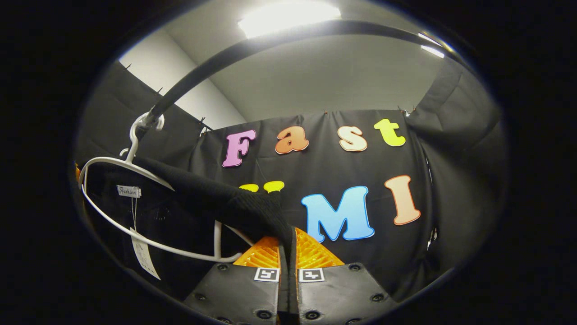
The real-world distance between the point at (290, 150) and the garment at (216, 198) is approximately 0.81 metres.
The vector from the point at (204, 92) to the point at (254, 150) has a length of 1.78 metres.
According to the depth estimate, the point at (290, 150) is 0.90 metres from the camera.
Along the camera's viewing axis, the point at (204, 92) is 1.71 metres out.
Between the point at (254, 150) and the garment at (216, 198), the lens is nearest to the garment at (216, 198).
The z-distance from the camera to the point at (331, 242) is 0.56 metres.
